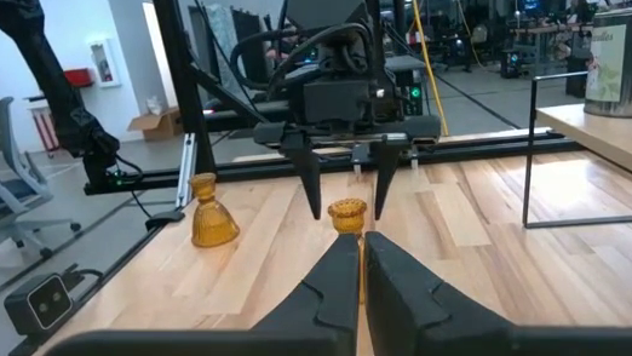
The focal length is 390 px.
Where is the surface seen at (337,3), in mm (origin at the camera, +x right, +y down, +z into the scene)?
(17, -139, 311)

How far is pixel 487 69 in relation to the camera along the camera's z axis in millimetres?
5268

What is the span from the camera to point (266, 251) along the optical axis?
0.513 meters

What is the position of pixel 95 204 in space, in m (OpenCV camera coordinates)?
(-1.870, 0.221, 3.344)

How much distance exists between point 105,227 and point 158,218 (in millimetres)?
2585

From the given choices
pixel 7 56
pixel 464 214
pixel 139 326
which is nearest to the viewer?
pixel 139 326

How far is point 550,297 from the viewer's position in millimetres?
353

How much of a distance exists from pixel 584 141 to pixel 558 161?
1.254 ft

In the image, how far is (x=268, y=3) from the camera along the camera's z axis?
5127 mm

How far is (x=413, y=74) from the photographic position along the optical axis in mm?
1184

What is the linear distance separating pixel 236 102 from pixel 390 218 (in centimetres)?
38.2

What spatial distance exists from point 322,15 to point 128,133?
18.704 feet

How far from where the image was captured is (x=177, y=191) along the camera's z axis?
784mm

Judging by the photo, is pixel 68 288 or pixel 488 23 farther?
pixel 488 23

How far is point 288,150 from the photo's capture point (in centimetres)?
38.2

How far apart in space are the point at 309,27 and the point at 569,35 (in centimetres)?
582.9

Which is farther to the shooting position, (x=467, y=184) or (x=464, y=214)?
(x=467, y=184)

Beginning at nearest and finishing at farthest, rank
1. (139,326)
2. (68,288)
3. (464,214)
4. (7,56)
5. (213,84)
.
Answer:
(139,326), (68,288), (464,214), (213,84), (7,56)

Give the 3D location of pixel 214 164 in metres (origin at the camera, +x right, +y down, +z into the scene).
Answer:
(-0.208, -0.029, 0.817)

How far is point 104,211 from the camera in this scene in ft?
10.368

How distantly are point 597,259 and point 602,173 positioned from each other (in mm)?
263

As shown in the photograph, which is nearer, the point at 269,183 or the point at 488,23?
the point at 269,183

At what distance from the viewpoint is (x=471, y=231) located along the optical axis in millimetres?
482
